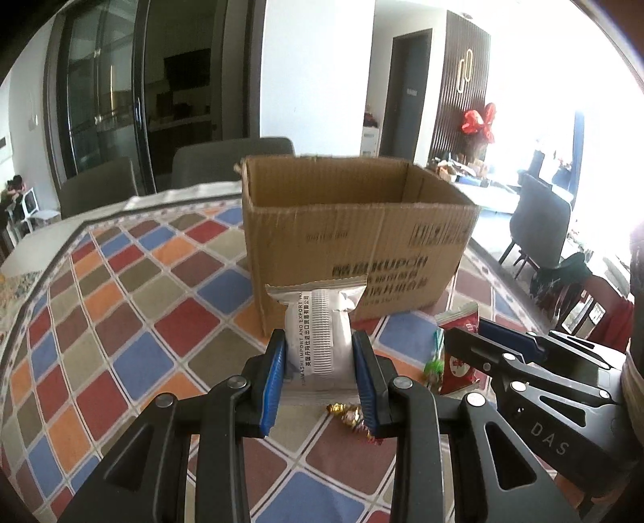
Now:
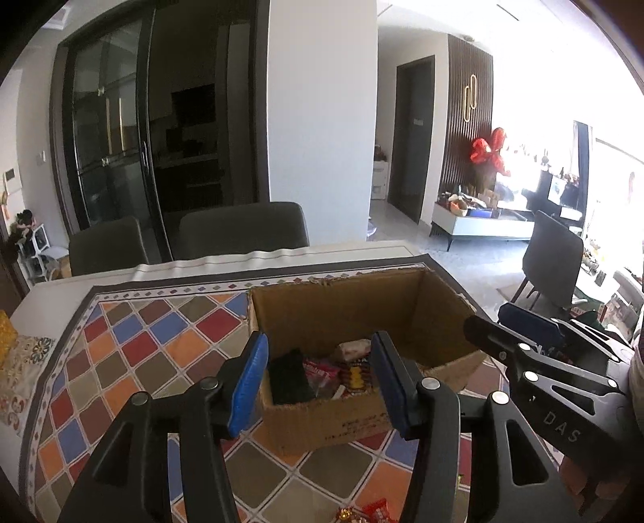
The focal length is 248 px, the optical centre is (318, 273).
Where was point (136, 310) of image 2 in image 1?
[126, 230]
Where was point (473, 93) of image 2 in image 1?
[468, 67]
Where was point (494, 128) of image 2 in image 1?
[487, 102]
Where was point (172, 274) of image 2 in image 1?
[163, 201]
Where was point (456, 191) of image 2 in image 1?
[445, 158]
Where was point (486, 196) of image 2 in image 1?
[476, 165]
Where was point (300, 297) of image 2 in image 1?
[291, 171]
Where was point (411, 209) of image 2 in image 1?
hidden
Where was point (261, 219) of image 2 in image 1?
[253, 152]
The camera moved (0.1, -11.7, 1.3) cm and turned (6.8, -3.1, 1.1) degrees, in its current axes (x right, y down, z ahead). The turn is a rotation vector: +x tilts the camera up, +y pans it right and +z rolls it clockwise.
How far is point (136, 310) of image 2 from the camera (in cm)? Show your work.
Same point in image 1: (126, 230)
Lens distortion: too large to triangulate
Depth ≈ 43.5 cm
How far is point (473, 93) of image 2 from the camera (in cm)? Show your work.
Same point in image 1: (468, 67)
Lens distortion: too large to triangulate
Depth ≈ 160.7 cm
